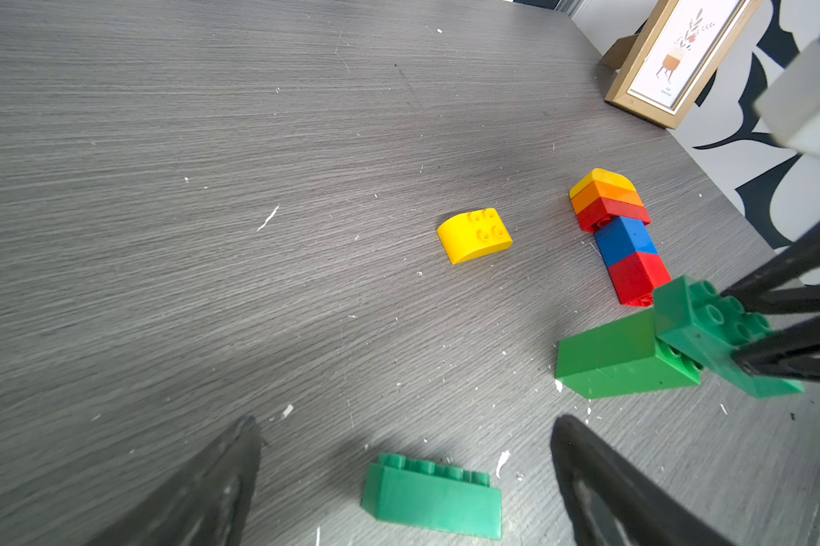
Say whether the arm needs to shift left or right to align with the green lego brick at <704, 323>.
From what I can see, right.

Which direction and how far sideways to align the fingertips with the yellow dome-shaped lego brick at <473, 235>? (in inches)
Around 2.2 inches to the right.

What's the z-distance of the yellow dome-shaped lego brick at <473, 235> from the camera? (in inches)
It's about 9.5 inches away.

